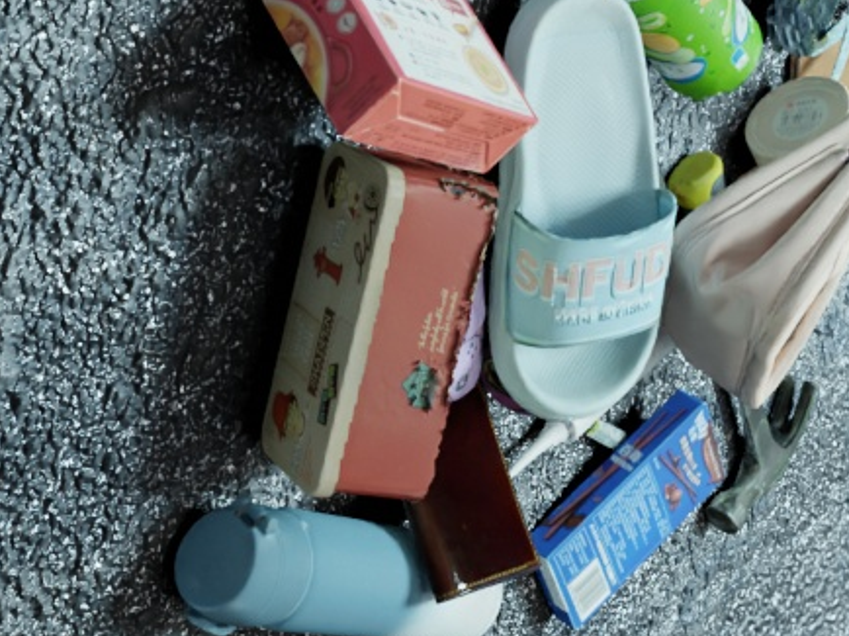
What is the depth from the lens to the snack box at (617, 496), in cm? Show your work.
Edges: (711, 420), (543, 591)
Real size across the line of sight ≈ 16.2 cm
Apparent size = √((711 − 543)² + (591 − 420)²) = 240 px
Focal length ≈ 1800 px
Depth = focal length × real size ÷ apparent size = 1800 × 16.2 ÷ 240 = 121.5 cm
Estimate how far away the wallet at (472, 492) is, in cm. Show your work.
Edges: (450, 405), (506, 581)
Real size across the line of sight ≈ 10.4 cm
Apparent size = √((506 − 450)² + (581 − 405)²) = 185 px
Depth = focal length × real size ÷ apparent size = 1800 × 10.4 ÷ 185 = 101.2 cm
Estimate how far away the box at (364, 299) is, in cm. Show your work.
Edges: (405, 163), (326, 497)
Real size across the line of sight ≈ 17.4 cm
Apparent size = √((405 − 326)² + (497 − 163)²) = 343 px
Depth = focal length × real size ÷ apparent size = 1800 × 17.4 ÷ 343 = 91.3 cm
